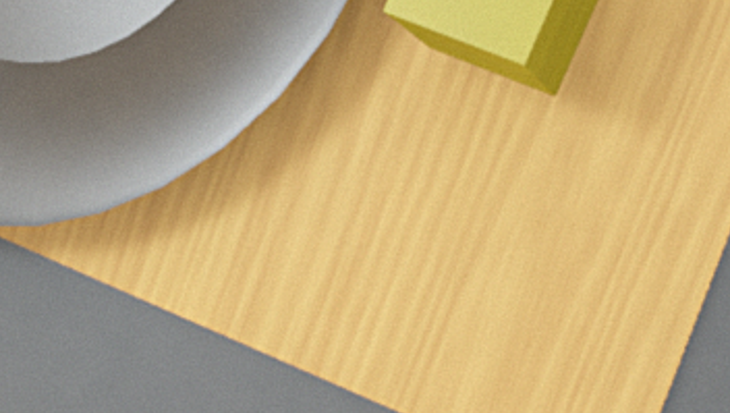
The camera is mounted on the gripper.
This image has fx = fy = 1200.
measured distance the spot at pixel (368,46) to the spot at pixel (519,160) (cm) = 5
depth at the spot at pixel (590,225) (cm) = 27
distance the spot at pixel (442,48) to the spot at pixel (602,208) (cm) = 5
